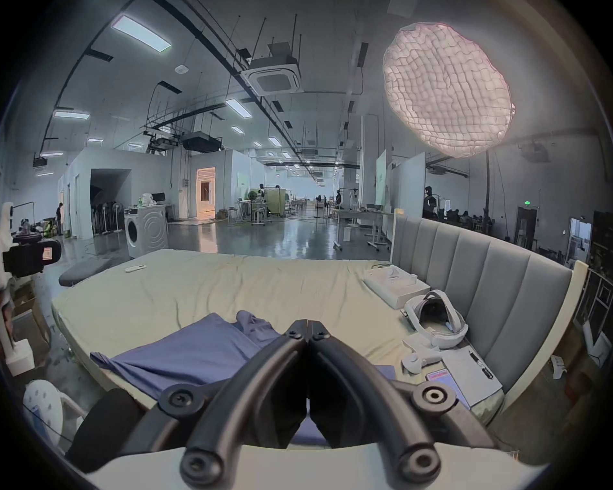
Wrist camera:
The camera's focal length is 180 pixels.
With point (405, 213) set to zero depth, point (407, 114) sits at -2.19 metres.
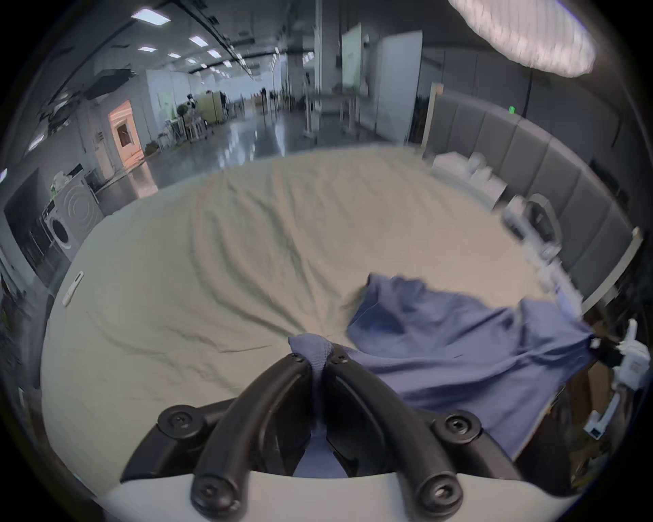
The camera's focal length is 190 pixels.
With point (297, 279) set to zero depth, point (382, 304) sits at -0.05 metres.
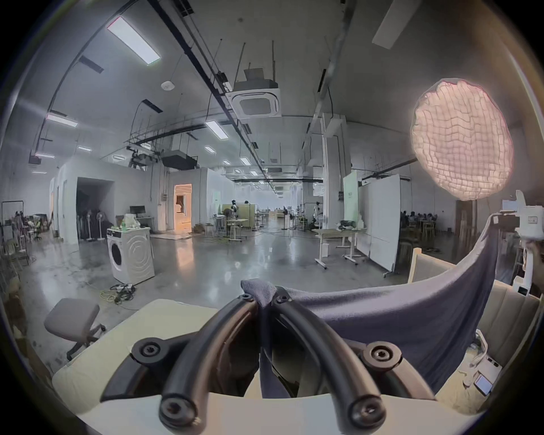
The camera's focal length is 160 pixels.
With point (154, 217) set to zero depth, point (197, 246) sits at -1.29 metres.
